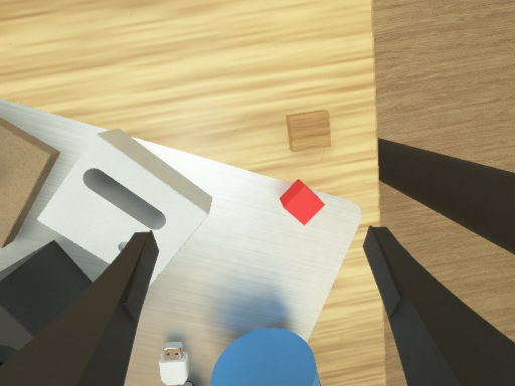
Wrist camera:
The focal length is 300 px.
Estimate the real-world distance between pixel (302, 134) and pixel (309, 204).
4.2 centimetres
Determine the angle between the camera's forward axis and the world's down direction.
18°
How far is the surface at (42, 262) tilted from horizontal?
90°
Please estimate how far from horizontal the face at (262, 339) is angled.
90°
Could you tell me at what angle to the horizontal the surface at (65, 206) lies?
0°
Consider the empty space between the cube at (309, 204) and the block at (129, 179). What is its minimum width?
4.3 centimetres
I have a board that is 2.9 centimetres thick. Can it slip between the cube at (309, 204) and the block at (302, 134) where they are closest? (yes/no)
no
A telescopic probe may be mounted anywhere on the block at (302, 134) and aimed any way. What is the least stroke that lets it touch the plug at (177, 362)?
15.9 centimetres
